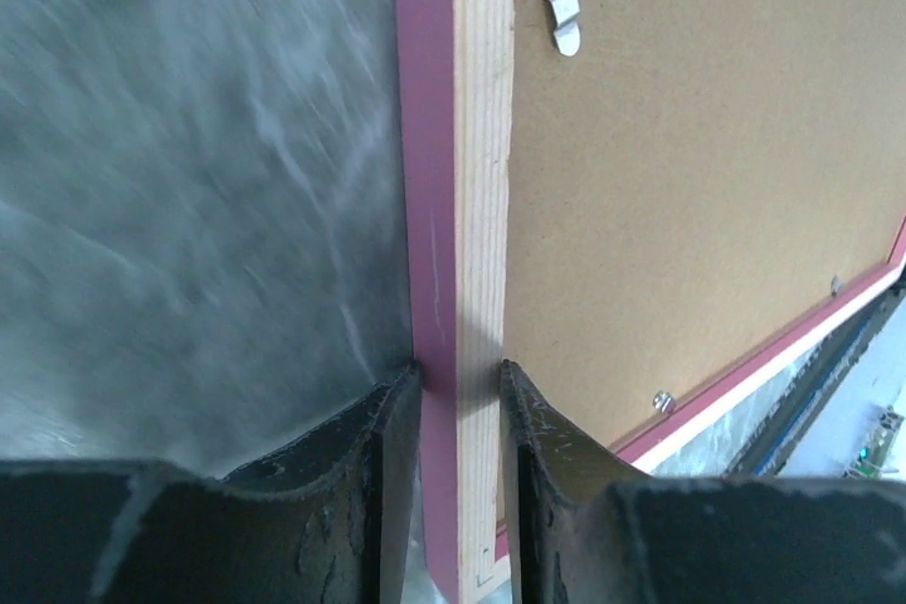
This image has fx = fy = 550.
The metal clip seen at (571, 44) is positioned to the gripper's right.
The forward distance from the fingertips along the gripper's axis to the metal clip seen at (571, 44) is 2.0 inches.
